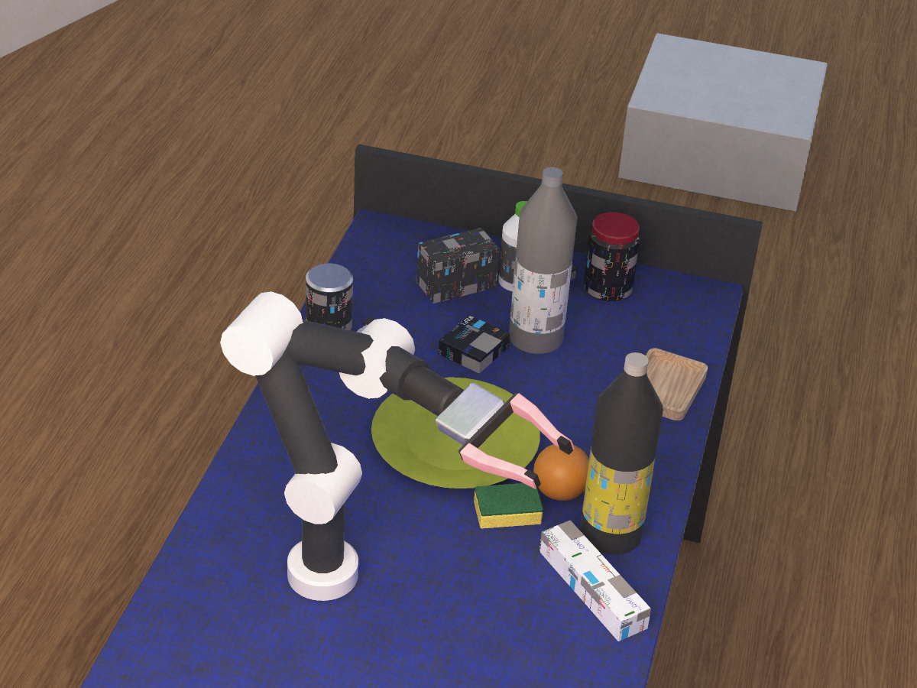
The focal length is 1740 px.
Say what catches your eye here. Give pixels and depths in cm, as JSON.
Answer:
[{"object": "can", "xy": [329, 296], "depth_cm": 268.0}, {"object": "sponge", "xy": [507, 505], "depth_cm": 243.1}]

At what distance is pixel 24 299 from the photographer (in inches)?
149.09

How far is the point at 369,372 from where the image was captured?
220.7 centimetres

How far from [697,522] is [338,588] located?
1147 millimetres

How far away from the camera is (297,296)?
384.9cm

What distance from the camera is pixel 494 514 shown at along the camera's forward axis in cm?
242.0

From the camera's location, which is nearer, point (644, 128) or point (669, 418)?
point (669, 418)

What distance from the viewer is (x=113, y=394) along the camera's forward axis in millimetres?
3553

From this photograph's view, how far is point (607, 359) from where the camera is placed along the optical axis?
108.33 inches

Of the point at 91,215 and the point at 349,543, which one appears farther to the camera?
the point at 91,215

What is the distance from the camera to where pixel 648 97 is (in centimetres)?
420.7

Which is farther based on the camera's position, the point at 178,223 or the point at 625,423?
the point at 178,223

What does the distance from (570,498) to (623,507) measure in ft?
0.419

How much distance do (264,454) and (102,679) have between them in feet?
1.521

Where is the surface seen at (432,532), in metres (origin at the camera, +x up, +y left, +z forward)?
(-0.263, 0.037, 2.425)

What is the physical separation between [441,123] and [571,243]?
187.5 cm

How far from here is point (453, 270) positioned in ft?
9.253

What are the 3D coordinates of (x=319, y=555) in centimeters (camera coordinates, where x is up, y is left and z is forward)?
(-27.7, 18.3, 228.2)
